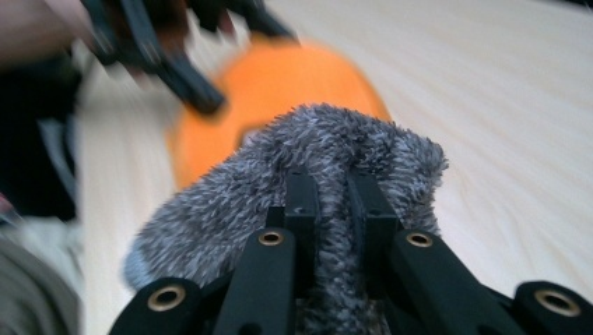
* **the orange toy at (280, 77) camera depth:** 16.1 centimetres
* **the spot at pixel (493, 277) camera depth:** 16.7 centimetres
* **the spot at pixel (87, 77) depth:** 37.1 centimetres
* **lens-to-spot at pixel (203, 138) distance:** 15.6 centimetres
* **farther from viewpoint the spot at pixel (273, 210) vs the spot at pixel (322, 70):** the spot at pixel (322, 70)
* **depth order the spot at pixel (491, 150) vs the spot at pixel (456, 39) - farther:** the spot at pixel (456, 39)
